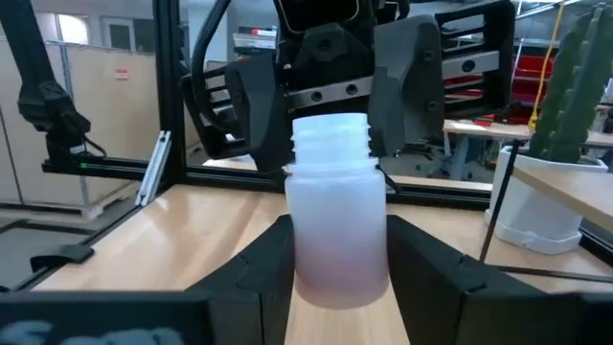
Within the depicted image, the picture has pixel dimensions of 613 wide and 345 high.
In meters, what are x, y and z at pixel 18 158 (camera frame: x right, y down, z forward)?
(-1.823, -0.105, 1.940)

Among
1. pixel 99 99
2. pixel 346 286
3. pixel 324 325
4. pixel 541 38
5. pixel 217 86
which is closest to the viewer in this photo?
pixel 346 286

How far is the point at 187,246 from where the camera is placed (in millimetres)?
419

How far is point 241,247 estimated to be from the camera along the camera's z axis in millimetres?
426

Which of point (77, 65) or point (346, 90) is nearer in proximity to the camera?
point (346, 90)

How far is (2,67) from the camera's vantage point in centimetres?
177.1

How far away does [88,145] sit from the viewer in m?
0.667

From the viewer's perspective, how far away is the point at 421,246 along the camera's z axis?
3.10 inches

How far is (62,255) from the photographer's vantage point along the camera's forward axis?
14.44 inches

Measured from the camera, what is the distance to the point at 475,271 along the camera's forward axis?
6.5 cm

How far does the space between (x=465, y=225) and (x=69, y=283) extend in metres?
0.577

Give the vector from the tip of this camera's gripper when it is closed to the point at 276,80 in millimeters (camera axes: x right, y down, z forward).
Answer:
(-26, -67, 49)

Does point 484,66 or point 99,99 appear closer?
point 484,66

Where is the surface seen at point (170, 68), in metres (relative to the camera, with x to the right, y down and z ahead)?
(-0.246, -0.191, 0.552)

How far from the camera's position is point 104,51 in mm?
2076

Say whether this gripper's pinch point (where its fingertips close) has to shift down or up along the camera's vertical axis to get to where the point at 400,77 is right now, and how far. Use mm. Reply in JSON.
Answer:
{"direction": "up", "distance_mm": 61}

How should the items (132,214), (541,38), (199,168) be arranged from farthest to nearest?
(541,38) > (199,168) > (132,214)

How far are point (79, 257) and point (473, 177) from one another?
3985mm

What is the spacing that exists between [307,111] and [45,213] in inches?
103.34

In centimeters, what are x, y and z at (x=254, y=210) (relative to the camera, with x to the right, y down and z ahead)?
(-9.3, 6.1, 54.2)

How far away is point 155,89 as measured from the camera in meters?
2.691

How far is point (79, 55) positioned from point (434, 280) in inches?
95.51

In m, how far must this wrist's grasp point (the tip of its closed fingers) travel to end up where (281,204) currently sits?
0.468

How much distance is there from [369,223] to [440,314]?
1.30 inches

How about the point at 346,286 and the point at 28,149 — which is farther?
the point at 28,149

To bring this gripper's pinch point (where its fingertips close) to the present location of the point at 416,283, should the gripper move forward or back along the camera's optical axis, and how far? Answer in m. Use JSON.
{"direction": "back", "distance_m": 0.031}

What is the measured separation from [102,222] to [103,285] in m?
2.035
